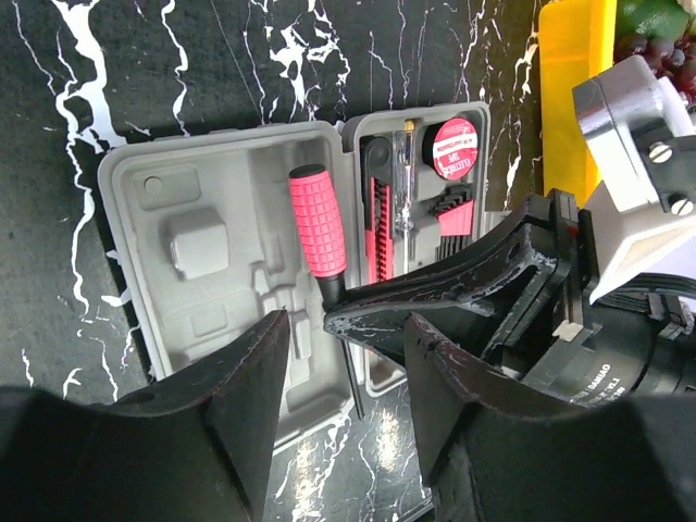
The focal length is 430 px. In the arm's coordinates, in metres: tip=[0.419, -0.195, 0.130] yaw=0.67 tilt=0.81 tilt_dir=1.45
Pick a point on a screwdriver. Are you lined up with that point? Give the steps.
Screwdriver: pixel (315, 203)
Where the gripper would land, going straight down: (235, 252)
Error right in the picture: about 0.030 m
Error up in the picture: about 0.027 m
Picture right, in the arm's axes = (cos(yaw), sin(yaw)) = (cos(0.67), sin(0.67)) = (0.784, 0.621)
Picture up, in the arm's axes = (-sin(yaw), cos(yaw)) = (-0.621, 0.784)
Move = error right * picture right + error up * picture up = 0.030 * (0.784, 0.621) + 0.027 * (-0.621, 0.784) = (0.007, 0.040) m
New position = tip + move = (0.419, -0.195) + (0.007, 0.040) = (0.426, -0.155) m
Length of the move = sqrt(0.007^2 + 0.040^2) = 0.041 m
Lined up (within 0.02 m)? 0.041 >= 0.02, so no
